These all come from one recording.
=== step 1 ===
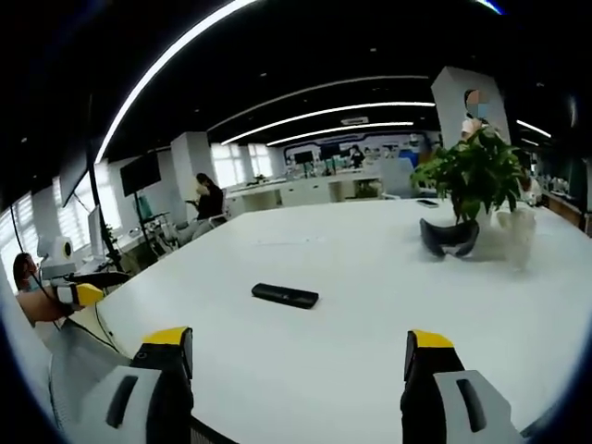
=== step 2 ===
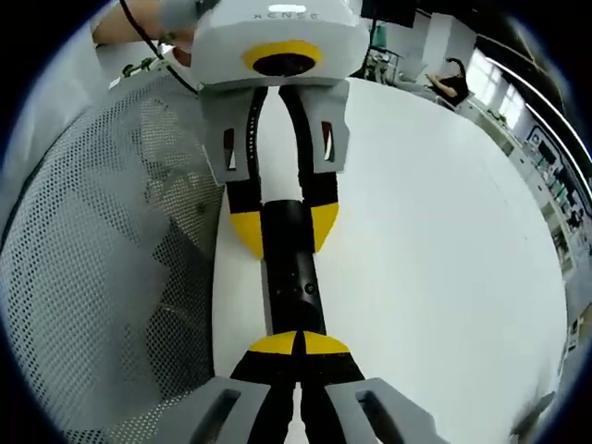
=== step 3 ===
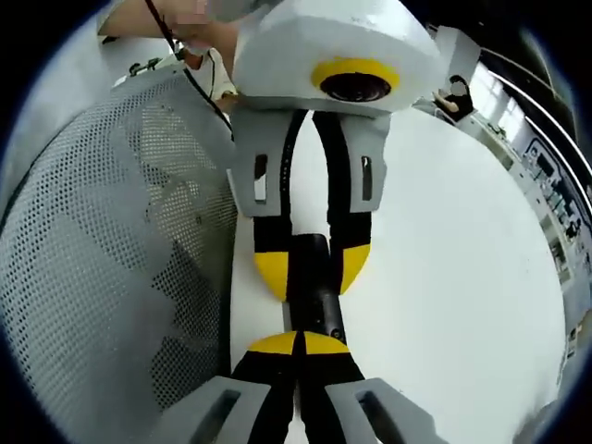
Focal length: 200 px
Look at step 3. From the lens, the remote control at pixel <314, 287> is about one hundred sixty millimetres away.
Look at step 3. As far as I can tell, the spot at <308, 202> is two hundred eighteen millimetres from the camera.
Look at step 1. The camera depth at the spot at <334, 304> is three hundred forty-eight millimetres.
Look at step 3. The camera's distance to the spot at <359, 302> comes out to one hundred sixty-three millimetres.
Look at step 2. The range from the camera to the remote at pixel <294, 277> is one hundred sixty-two millimetres.
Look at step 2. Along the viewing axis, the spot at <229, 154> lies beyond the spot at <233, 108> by twenty-one millimetres.
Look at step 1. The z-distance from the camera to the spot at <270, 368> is two hundred thirty-five millimetres.
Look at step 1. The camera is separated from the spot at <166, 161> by three thousand thirty-seven millimetres.
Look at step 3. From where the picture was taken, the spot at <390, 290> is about one hundred seventy millimetres away.
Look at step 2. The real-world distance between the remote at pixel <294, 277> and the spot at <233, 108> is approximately one hundred thirty-seven millimetres.
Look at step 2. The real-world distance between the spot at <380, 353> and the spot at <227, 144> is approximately two hundred seven millimetres.
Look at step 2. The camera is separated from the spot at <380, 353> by one hundred thirty-eight millimetres.
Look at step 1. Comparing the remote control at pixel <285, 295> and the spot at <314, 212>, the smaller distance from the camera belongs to the remote control at pixel <285, 295>.
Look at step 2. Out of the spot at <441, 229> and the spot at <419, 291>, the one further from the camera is the spot at <441, 229>.
